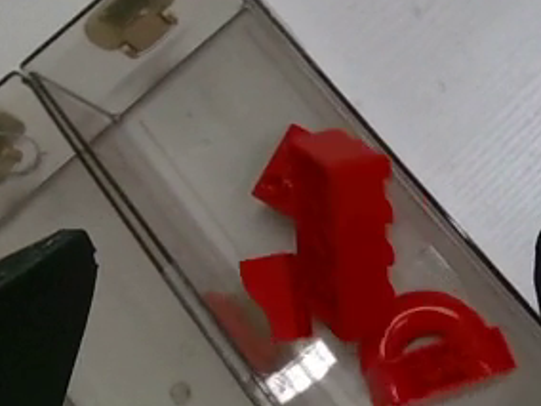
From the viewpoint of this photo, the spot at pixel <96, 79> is 29 centimetres away.
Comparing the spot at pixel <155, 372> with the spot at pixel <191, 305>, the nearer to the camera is the spot at pixel <191, 305>.
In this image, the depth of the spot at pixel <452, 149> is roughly 28 centimetres.
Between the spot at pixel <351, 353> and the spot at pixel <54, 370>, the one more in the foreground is the spot at pixel <54, 370>.
